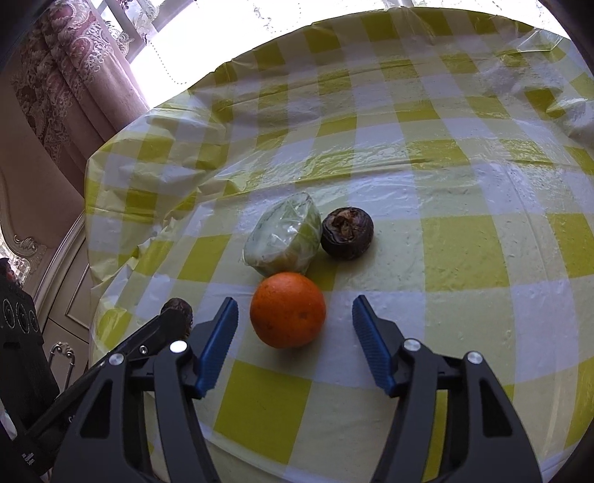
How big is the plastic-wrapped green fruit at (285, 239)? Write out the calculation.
Real span ≈ 5.4 cm
Opposite edges: (264, 275), (311, 198)
Apparent span = √((311 − 264)² + (275 − 198)²) = 90 px
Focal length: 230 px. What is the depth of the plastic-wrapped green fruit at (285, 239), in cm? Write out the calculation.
Distance = focal length × real span ÷ apparent span = 230 × 5.4 ÷ 90 = 13.8 cm
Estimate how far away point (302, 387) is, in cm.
10.9
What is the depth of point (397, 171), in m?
0.179
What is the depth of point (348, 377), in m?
0.103
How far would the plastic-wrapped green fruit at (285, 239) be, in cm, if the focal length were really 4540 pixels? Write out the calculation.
Distance = focal length × real span ÷ apparent span = 4540 × 5.4 ÷ 90 = 272.4 cm
